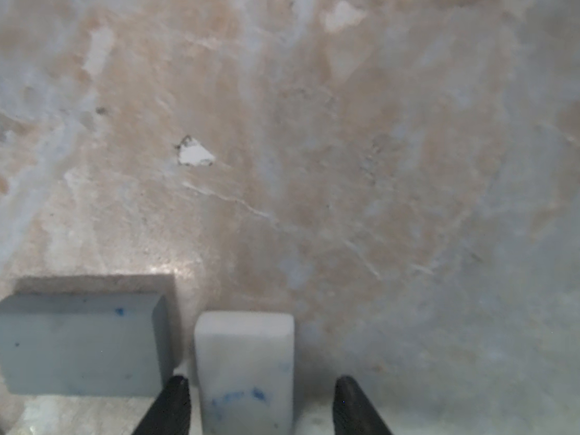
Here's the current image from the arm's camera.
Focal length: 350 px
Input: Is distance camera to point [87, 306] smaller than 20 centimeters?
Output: Yes.
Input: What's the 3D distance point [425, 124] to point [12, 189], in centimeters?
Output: 10.4 centimeters.
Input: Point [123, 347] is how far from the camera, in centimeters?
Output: 8.8 centimeters.
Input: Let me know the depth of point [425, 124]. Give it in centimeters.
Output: 8.2 centimeters.
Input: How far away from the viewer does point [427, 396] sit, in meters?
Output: 0.104 meters.
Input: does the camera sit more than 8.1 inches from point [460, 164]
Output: No.
